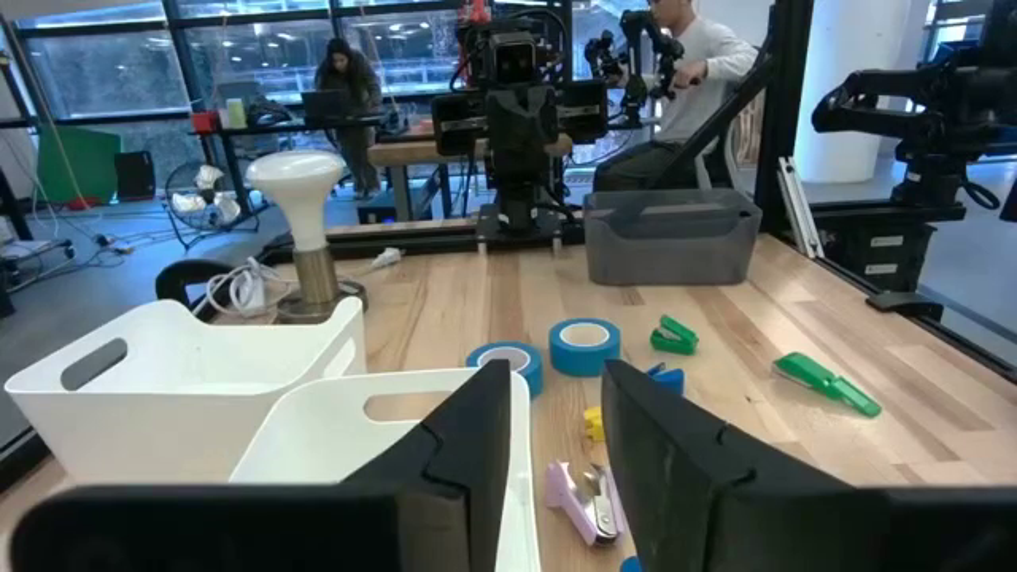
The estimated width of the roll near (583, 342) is 58 mm.
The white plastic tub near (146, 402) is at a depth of 295 mm.
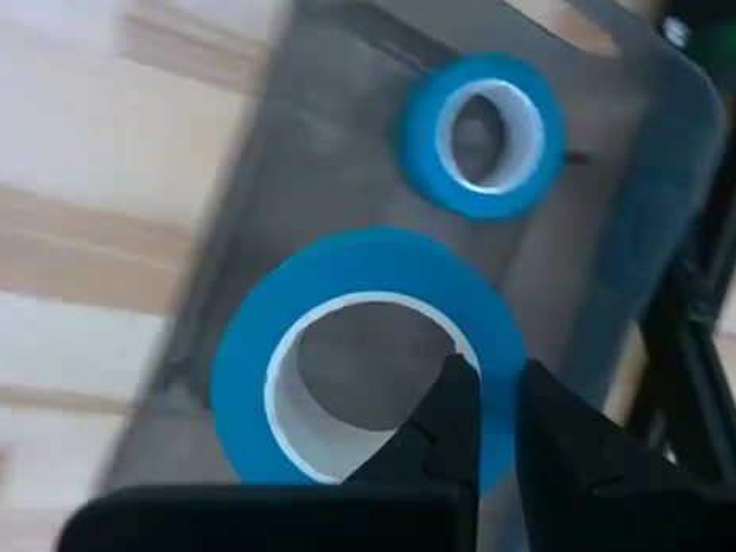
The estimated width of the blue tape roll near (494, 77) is 64 mm.
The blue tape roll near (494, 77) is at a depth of 192 mm.
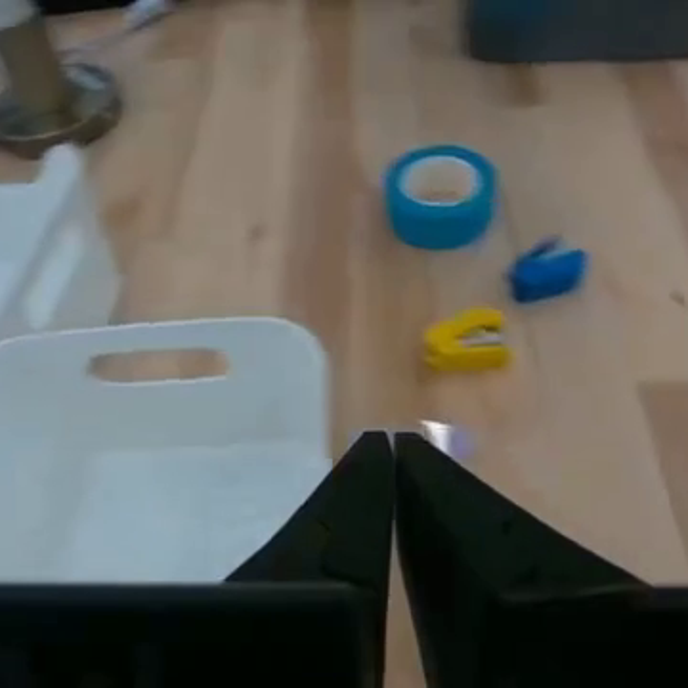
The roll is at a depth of 345 mm.
